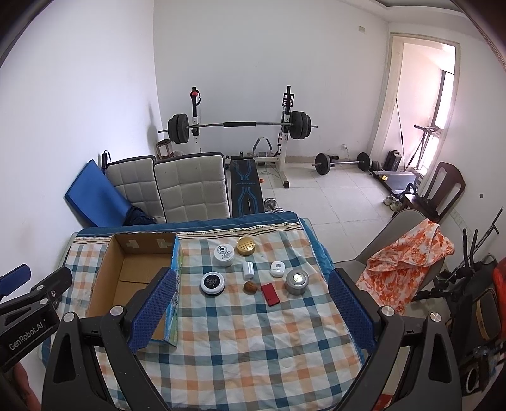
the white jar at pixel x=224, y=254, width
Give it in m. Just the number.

0.070

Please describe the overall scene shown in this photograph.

A table covered with a checked cloth holds an open cardboard box and several small objects, most of them round and white, silver or brown, along with a dark red one. Black mechanical arms with blue parts extend into view around the table. Behind it is a white-walled room with chairs, a barbell on a rack, another barbell on the tiled floor, and a tall mirror or opening at the right.

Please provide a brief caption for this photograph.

Robot workspace in a home gym

